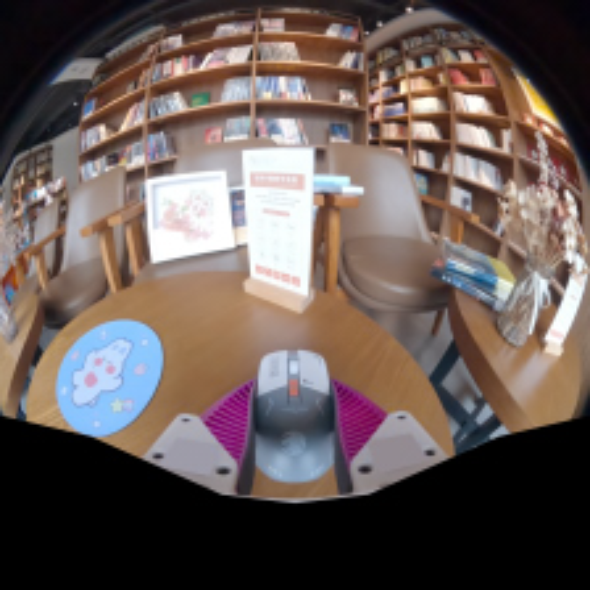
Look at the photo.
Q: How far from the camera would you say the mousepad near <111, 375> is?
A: 203 millimetres
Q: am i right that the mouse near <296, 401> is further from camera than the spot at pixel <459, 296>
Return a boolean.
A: false
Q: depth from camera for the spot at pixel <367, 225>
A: 897 millimetres
